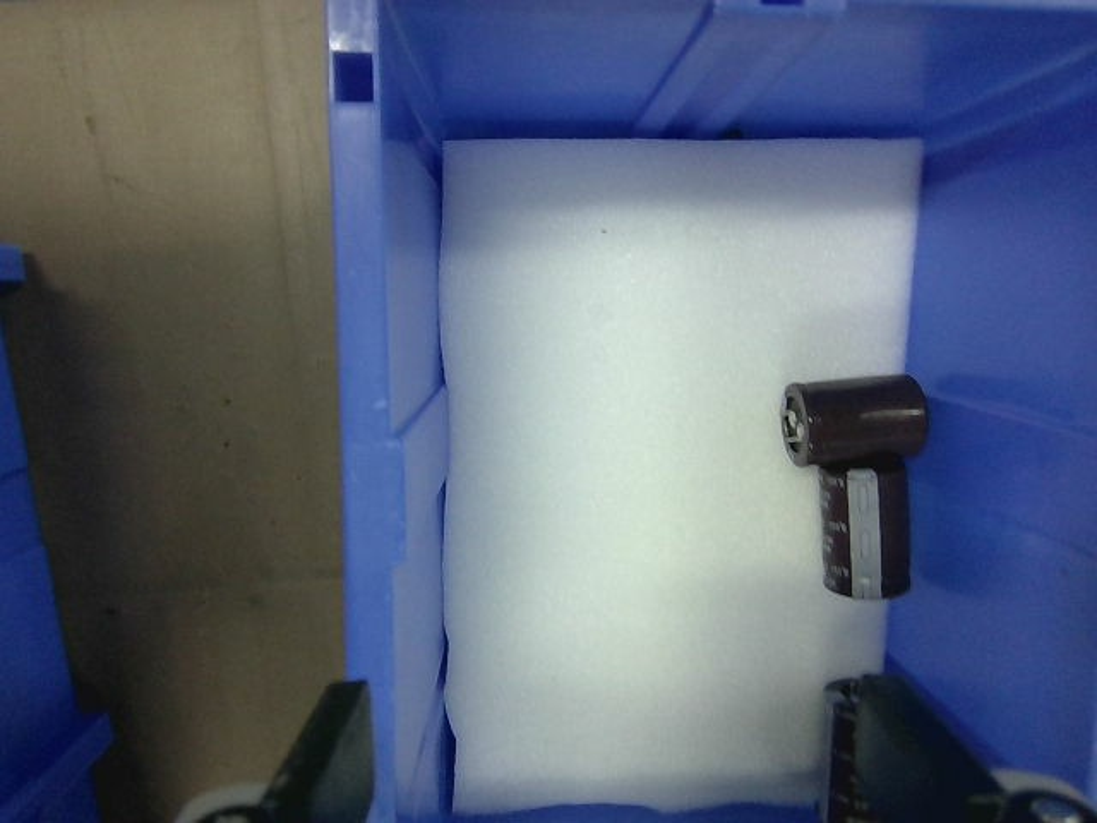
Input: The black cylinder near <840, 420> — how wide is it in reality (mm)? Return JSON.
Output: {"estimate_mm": 28}
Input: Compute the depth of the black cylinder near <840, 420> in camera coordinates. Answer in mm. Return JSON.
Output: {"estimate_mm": 262}
